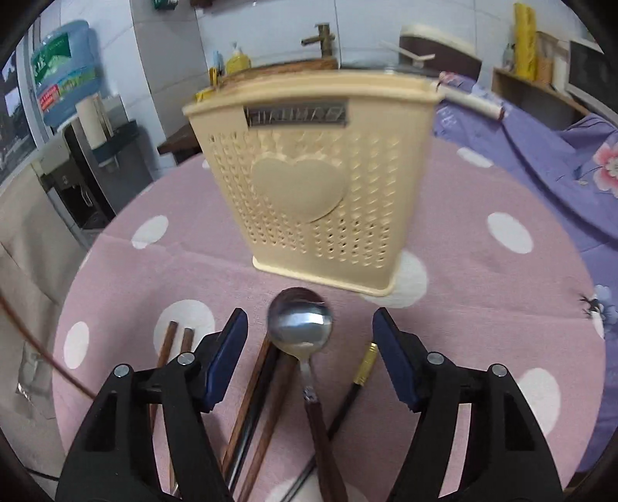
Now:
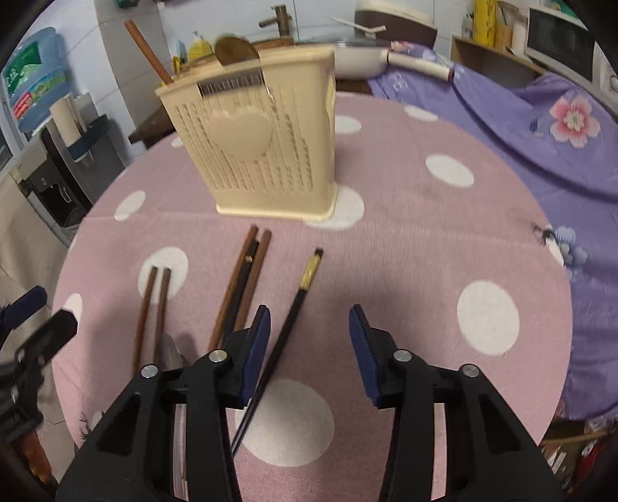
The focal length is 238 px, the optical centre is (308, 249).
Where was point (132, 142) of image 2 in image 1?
[161, 153]
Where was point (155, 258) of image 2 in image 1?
[175, 309]
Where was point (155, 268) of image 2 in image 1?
[174, 324]
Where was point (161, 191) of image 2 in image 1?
[187, 222]
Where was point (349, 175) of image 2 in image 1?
[410, 235]
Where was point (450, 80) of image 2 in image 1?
[501, 120]
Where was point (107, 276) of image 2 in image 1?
[118, 314]
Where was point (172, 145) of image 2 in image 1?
[203, 166]
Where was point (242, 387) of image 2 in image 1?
on the gripper
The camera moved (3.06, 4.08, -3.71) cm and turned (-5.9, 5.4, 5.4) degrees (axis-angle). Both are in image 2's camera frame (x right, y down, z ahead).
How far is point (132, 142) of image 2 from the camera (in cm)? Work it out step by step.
Match in image 1: (161, 153)
Lens distortion: too large to triangulate
Depth ~ 58.9 cm
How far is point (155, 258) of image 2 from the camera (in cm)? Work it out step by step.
Match in image 1: (175, 309)
Lens distortion: too large to triangulate
Depth ~ 23.0 cm
